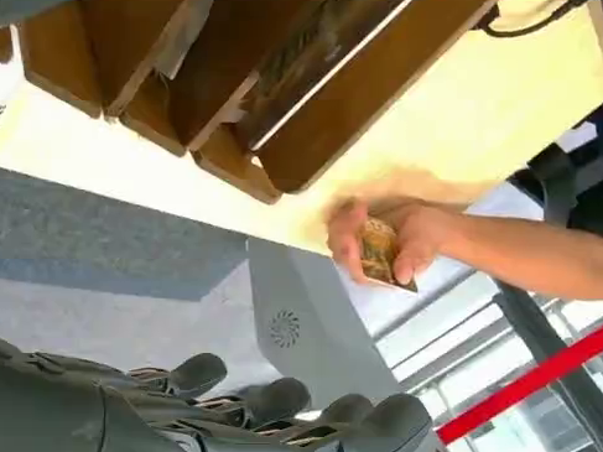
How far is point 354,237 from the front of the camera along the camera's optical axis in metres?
0.44

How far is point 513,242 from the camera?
0.49 meters

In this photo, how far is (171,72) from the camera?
0.16 meters

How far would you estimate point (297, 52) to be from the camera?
0.13 m

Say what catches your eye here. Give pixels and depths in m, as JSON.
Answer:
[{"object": "card", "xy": [337, 32], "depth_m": 0.111}]

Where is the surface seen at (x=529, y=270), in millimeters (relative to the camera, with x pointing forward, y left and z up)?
(497, -208, -41)

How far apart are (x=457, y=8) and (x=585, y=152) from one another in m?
0.86

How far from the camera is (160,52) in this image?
0.14 metres

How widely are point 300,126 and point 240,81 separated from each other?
0.03 meters

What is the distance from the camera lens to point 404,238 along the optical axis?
1.540 feet

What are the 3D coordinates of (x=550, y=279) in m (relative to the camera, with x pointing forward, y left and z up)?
(0.500, -0.228, -0.049)

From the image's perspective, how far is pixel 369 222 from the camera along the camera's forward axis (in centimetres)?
46.0

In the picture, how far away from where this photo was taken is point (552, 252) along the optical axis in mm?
494
